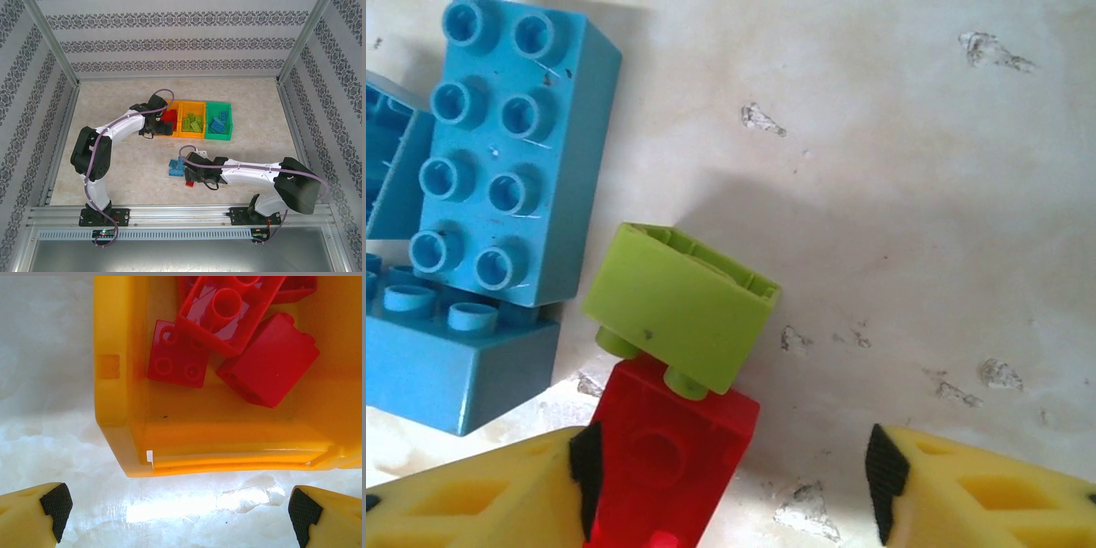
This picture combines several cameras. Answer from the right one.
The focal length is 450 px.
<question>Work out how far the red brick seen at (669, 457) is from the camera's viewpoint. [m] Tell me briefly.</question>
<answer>Close to 0.091 m.</answer>
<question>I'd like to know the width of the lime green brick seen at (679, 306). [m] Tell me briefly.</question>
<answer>I'd put it at 0.031 m.</answer>
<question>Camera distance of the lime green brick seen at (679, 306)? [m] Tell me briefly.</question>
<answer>Looks like 0.081 m.</answer>
